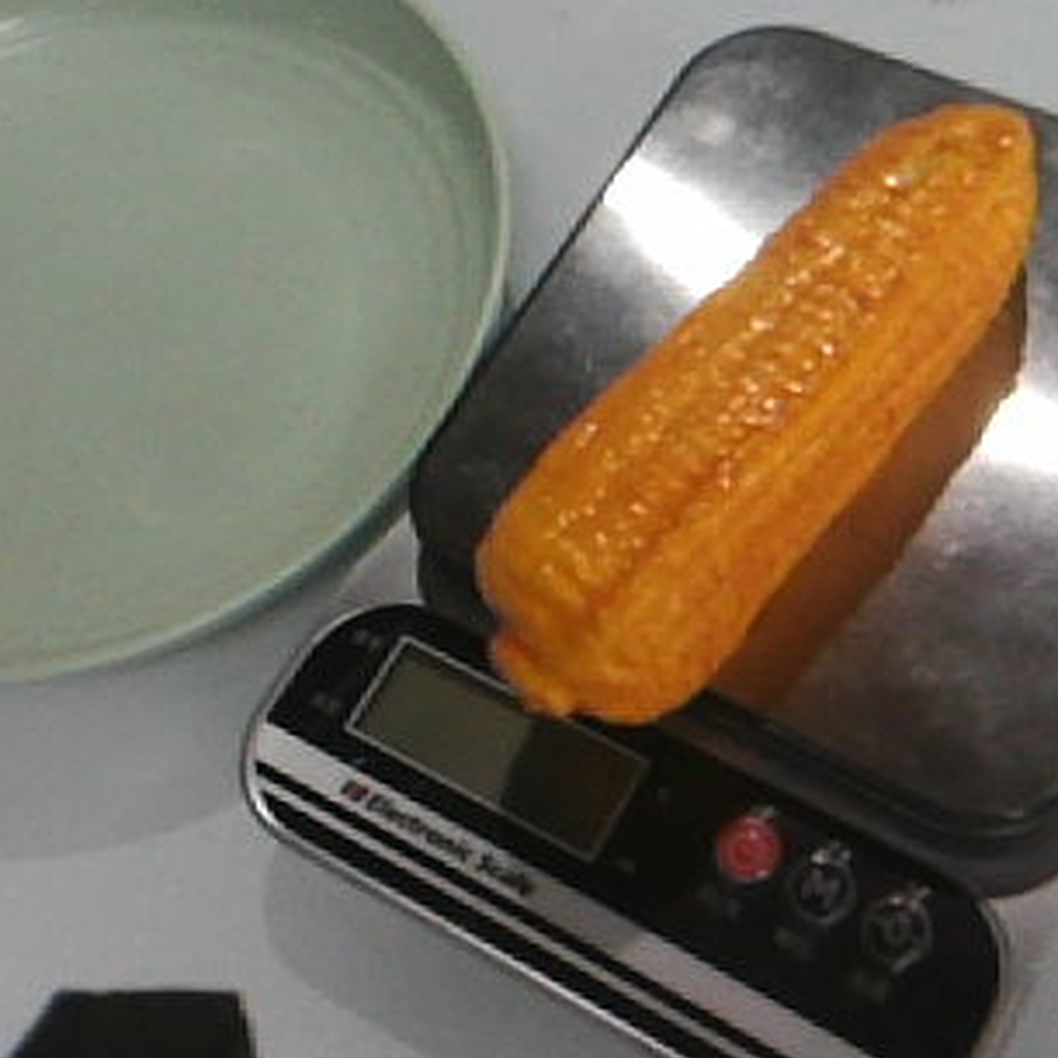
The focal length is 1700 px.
Q: Test: the corn at x=674, y=504 width greater than 0.06 m? Return a boolean.
A: False
Q: Work out how far the corn at x=674, y=504 is from the camera's viewpoint. Use metres.
A: 0.269 m.
Q: What's the span of the corn at x=674, y=504 along its longest direction? Use metres.
A: 0.135 m.
